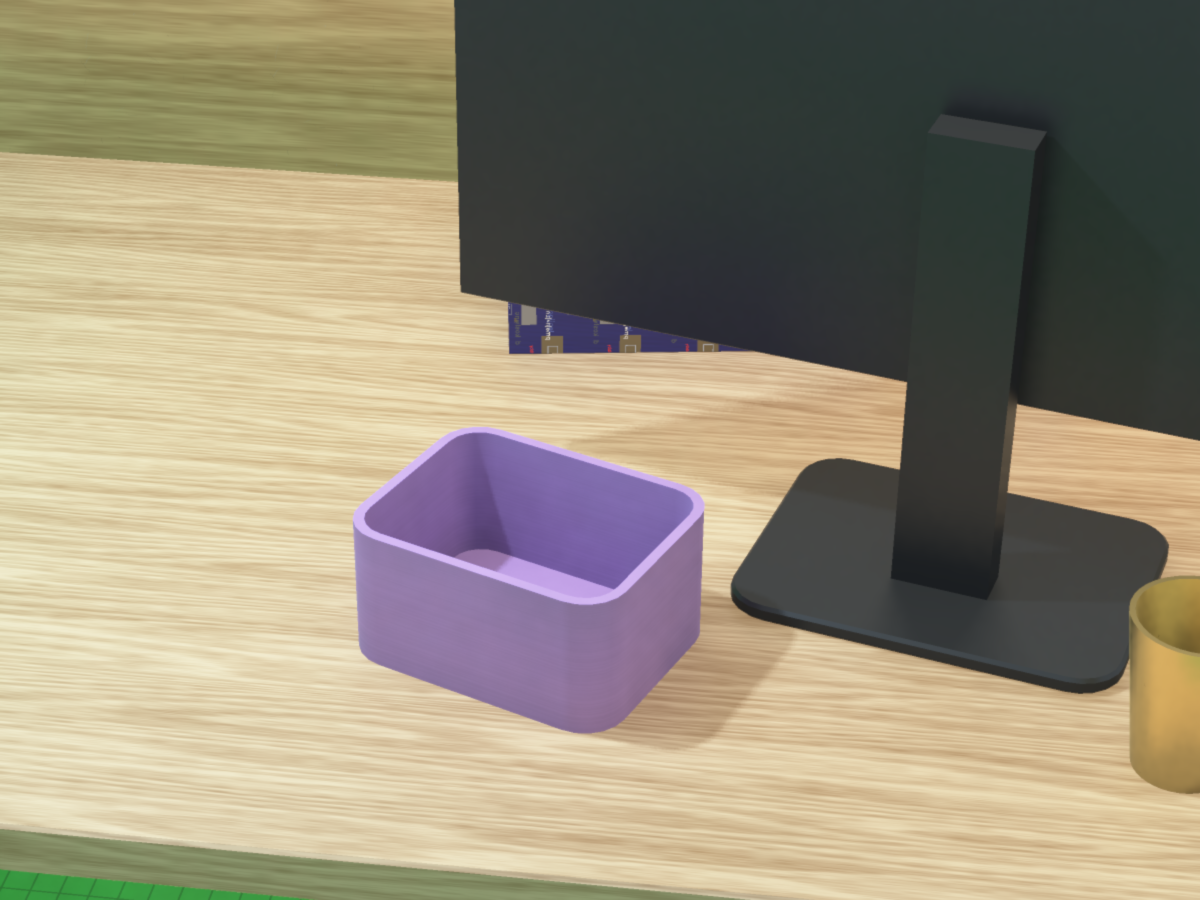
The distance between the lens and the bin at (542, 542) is 1.43 metres.
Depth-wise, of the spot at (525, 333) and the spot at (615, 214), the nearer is the spot at (615, 214).
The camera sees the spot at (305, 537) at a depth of 1.46 metres.
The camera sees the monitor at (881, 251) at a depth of 1.35 metres.
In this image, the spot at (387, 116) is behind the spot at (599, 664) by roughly 0.72 metres.
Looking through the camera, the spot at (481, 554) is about 1.44 metres away.
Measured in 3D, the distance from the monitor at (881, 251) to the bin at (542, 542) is 0.25 metres.
